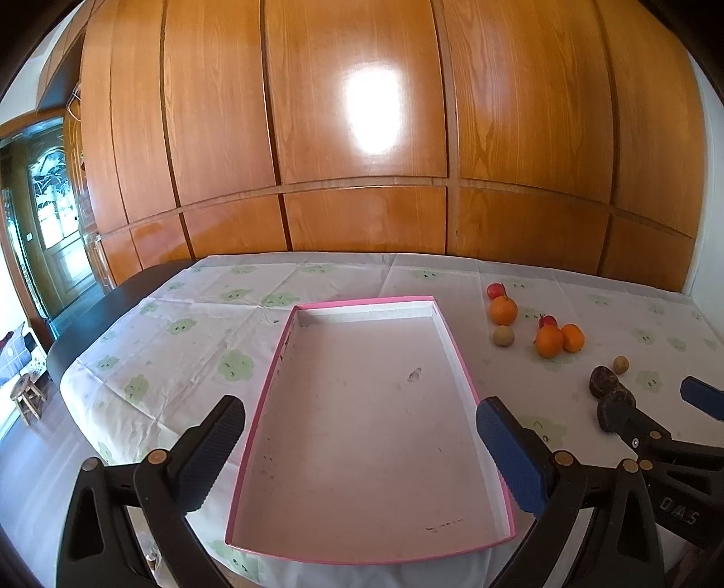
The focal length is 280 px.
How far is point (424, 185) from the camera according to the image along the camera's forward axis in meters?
0.502

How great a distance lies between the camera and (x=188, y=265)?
67.2 centimetres

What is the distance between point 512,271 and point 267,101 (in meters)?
0.637

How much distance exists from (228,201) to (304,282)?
36.8cm

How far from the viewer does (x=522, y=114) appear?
354 mm

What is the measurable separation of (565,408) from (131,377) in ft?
1.824

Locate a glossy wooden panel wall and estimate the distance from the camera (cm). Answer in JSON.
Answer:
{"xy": [362, 136], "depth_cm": 47.1}

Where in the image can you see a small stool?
(27, 398)

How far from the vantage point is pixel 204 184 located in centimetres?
60.7

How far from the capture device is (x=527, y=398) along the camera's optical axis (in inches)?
9.47

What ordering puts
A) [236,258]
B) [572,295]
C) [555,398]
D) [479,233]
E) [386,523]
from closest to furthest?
1. [386,523]
2. [555,398]
3. [572,295]
4. [479,233]
5. [236,258]

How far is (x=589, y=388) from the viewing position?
9.03 inches

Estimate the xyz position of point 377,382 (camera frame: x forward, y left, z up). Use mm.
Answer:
(275, -17, -68)

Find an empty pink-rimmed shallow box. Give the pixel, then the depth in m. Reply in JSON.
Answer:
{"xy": [290, 335], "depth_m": 0.331}

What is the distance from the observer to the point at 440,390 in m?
0.258

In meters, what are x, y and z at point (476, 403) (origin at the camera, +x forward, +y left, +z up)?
(0.210, -0.097, -0.074)

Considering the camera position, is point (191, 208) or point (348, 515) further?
point (191, 208)

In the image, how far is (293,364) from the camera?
1.001ft

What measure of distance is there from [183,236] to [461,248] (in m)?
0.802

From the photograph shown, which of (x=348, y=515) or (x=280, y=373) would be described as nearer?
(x=348, y=515)
